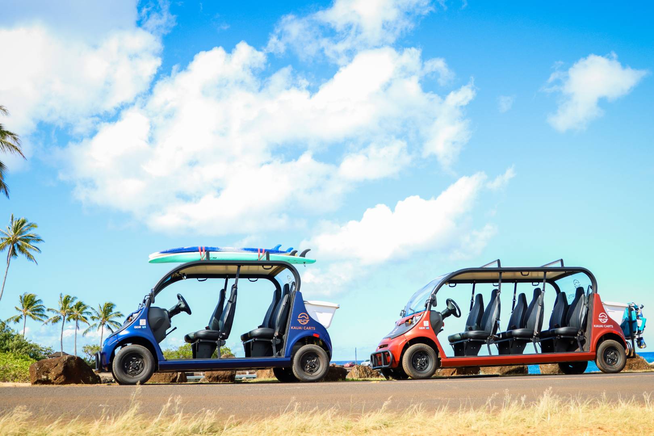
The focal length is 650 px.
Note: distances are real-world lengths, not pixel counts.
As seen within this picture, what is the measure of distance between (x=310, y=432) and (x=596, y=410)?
10.7 feet

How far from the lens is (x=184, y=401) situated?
288 inches

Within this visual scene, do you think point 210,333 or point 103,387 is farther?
point 210,333

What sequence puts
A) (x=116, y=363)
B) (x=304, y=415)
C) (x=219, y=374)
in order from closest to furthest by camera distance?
(x=304, y=415) < (x=116, y=363) < (x=219, y=374)

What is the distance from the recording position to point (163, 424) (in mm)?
5930

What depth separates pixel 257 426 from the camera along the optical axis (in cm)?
599

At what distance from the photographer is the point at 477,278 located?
1391cm

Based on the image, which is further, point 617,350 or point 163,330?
point 617,350

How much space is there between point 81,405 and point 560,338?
9.95 meters

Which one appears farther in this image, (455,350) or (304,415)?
(455,350)

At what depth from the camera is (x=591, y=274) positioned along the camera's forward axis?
1375 cm

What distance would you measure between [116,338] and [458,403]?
5917 millimetres

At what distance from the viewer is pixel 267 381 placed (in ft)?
44.2

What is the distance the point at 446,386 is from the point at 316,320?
3264 millimetres

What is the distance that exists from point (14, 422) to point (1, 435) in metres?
0.25

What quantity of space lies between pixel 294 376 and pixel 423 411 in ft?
19.4

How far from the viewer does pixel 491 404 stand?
751cm

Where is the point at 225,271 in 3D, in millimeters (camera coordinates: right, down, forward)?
(-1919, 1023, 12320)

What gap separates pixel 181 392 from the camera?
8.38 metres

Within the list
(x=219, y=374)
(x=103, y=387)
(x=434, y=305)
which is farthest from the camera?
(x=219, y=374)

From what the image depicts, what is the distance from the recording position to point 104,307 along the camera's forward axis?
76.7 m

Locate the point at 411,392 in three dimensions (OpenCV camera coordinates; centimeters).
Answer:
(112, 231, 857)

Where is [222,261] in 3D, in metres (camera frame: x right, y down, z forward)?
(-1.88, 0.79, 11.68)
